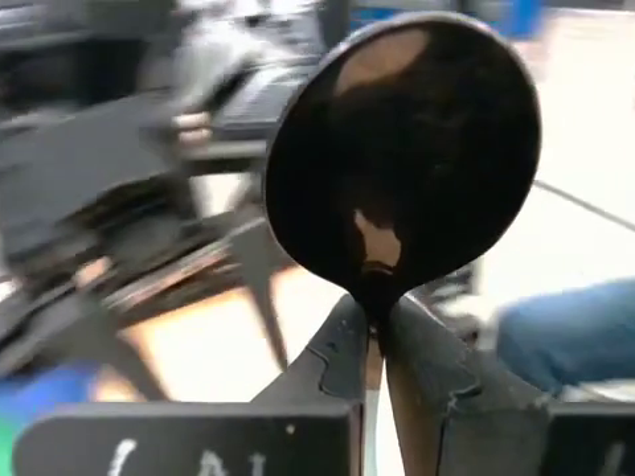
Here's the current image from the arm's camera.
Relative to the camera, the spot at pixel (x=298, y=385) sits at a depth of 6.2 cm.
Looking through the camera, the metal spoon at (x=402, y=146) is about 9.1 cm away.
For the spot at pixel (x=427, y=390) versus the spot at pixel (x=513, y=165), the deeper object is the spot at pixel (x=513, y=165).
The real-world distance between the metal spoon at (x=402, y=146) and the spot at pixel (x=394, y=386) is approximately 5.0 cm.
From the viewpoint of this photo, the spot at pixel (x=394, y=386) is 8.4 cm away.
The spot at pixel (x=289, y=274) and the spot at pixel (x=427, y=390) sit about 48.6 cm from each other.
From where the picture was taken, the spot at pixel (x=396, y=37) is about 7.9 cm away.
